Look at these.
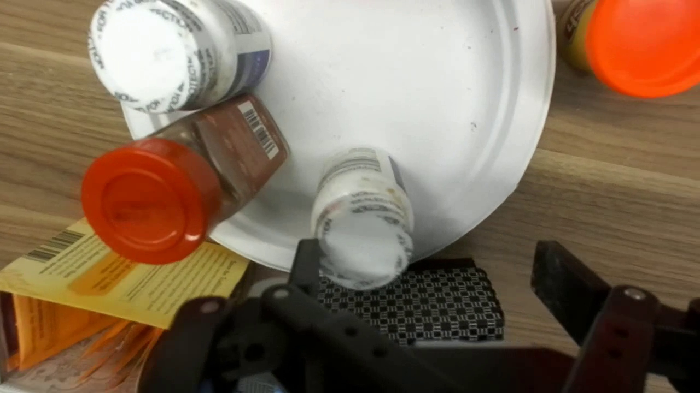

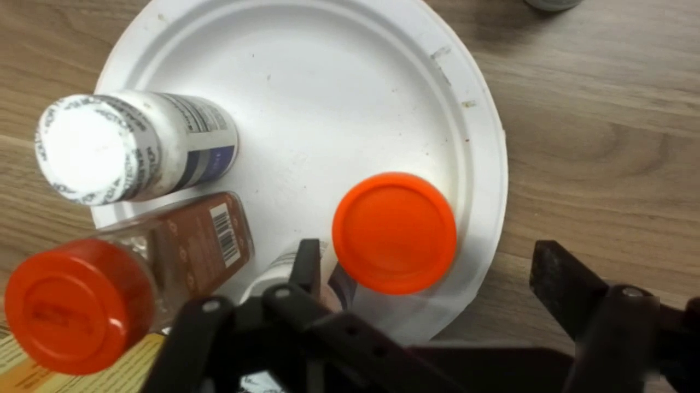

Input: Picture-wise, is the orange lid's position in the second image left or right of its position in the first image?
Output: right
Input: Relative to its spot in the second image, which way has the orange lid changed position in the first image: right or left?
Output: left
